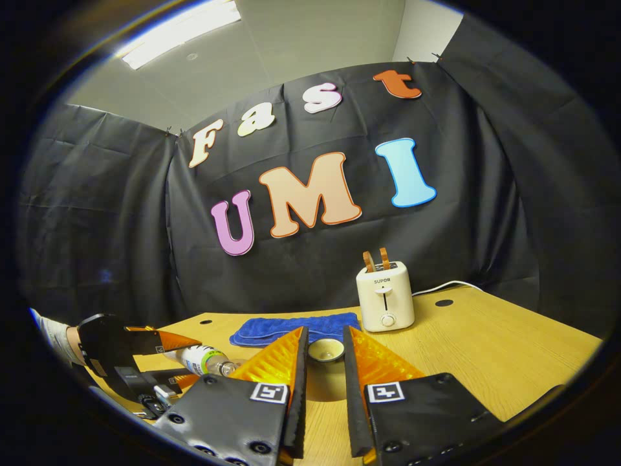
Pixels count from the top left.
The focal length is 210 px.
camera range to the spot at pixel <227, 256>	37 inches
measured depth of the spot at pixel <241, 251>	36 inches
nearer item, the spot at pixel <206, 138> vs the spot at pixel <167, 318>	The spot at pixel <167, 318>
the spot at pixel <336, 262> or the spot at pixel <215, 257> in front	The spot at pixel <336, 262>
lens-to-spot at pixel <280, 278> distance	34 inches
est. distance the spot at pixel <206, 138> to the spot at pixel <336, 262>	50 inches
the spot at pixel <167, 318>–the spot at pixel <280, 278> distance	31 inches
